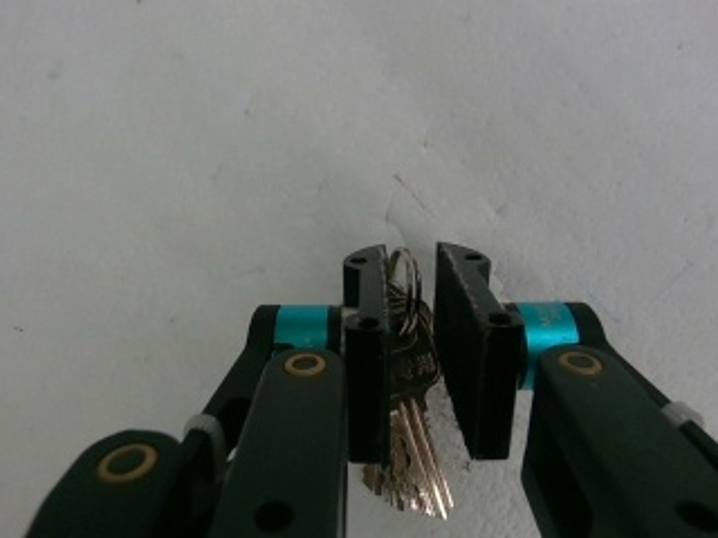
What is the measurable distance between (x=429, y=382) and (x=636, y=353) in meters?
0.06

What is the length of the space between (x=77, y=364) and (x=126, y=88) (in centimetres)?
7.8

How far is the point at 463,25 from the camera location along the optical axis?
0.396 feet

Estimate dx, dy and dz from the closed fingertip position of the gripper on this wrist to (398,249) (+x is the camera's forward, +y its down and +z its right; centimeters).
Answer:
(1.2, -1.1, 0.1)

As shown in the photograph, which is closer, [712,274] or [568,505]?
[568,505]

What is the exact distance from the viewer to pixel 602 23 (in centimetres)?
11.7

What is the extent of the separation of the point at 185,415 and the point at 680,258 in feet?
0.44

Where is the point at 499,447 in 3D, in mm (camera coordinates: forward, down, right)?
(78, 29, 23)

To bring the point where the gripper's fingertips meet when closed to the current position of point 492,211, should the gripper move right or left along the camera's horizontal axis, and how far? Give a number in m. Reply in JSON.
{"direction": "right", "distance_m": 0.024}

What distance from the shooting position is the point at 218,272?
13.1 cm

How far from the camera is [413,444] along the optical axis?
116 mm

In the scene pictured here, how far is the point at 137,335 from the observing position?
13.5 centimetres

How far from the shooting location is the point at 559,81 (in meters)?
0.12

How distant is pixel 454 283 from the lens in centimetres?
8.9

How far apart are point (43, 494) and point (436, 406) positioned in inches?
4.57

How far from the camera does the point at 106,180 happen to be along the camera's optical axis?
13.4cm

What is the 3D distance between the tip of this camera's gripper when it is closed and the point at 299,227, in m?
0.03

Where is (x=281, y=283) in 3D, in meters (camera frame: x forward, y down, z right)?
(0.129, 0.004, -0.020)

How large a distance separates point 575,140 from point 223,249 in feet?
0.31

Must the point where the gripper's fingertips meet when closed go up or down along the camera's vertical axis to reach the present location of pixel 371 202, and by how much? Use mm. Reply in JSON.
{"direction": "up", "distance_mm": 23}

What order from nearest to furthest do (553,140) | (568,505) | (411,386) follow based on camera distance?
1. (568,505)
2. (411,386)
3. (553,140)

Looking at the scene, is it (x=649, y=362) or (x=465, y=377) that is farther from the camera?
(x=649, y=362)

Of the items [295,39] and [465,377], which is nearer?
[465,377]

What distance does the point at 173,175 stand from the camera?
13.2 centimetres

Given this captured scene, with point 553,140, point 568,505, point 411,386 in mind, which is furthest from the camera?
point 553,140

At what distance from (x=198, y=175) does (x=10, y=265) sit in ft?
0.20

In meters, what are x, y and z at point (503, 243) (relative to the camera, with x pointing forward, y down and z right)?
(0.121, -0.006, 0.036)
